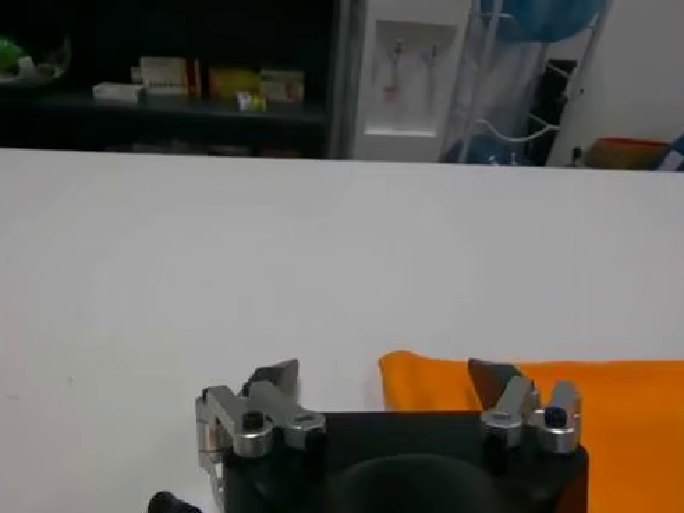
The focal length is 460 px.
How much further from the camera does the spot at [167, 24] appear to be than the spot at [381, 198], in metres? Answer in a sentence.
The spot at [167, 24] sits deeper in the scene than the spot at [381, 198], by 1.13 m.

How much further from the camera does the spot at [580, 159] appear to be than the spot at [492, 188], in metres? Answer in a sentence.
The spot at [580, 159] sits deeper in the scene than the spot at [492, 188], by 1.55 m.

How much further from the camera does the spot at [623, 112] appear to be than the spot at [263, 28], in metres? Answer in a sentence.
The spot at [623, 112] sits deeper in the scene than the spot at [263, 28], by 0.32 m.

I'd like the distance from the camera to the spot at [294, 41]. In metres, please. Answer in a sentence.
Looking through the camera, the spot at [294, 41] is about 1.58 m away.

